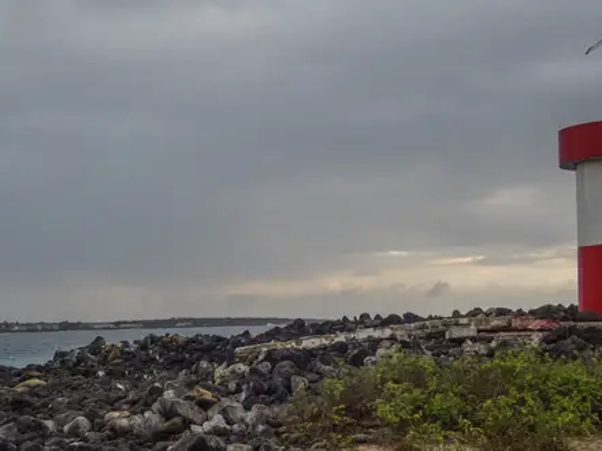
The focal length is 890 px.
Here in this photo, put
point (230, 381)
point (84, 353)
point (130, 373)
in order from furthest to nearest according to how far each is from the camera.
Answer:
point (84, 353), point (130, 373), point (230, 381)

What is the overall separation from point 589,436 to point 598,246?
7496 mm

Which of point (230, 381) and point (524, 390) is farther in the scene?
point (230, 381)

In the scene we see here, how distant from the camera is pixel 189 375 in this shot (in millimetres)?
14140

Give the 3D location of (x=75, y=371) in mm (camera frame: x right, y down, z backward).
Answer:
(-4486, 2905, -17658)

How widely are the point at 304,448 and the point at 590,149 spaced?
9.24 meters

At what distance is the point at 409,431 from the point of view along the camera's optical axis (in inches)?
326

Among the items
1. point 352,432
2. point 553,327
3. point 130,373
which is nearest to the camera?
point 352,432

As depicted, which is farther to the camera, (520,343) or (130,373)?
(130,373)

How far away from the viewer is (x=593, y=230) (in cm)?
1536

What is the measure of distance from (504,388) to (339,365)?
8.95 ft

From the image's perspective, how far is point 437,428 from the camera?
8269mm

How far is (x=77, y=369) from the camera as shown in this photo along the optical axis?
1775 centimetres

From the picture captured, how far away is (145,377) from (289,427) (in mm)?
7084

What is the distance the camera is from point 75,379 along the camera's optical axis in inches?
629

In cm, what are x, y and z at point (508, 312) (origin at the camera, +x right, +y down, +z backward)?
(396, 166, -1689)

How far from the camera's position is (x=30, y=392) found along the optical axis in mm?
13782

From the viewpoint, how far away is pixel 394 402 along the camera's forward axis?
28.5 ft

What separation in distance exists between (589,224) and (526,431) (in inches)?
324

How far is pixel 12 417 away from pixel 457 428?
5.70m

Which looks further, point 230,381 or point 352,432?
point 230,381

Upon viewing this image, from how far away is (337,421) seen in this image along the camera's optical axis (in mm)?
8702

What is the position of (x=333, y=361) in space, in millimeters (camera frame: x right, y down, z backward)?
(460, 1947, -12655)
